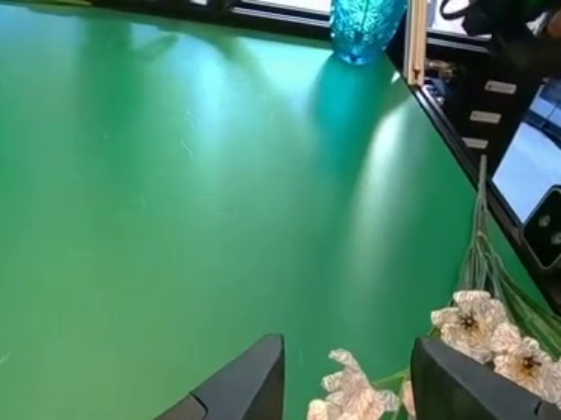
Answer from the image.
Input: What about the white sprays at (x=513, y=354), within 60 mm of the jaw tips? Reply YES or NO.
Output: NO
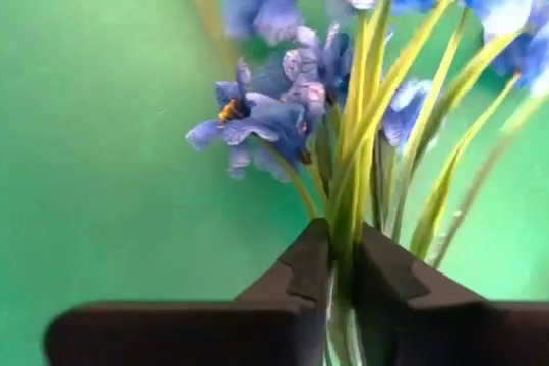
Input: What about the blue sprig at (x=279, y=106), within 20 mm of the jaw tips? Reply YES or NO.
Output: NO
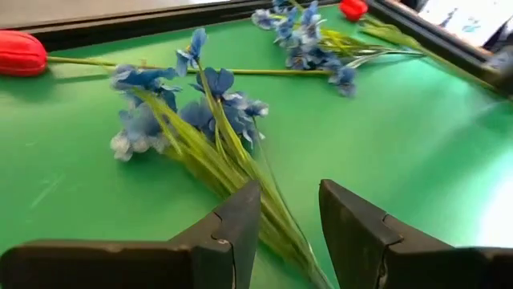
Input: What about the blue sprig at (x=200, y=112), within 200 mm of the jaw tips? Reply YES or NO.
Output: YES
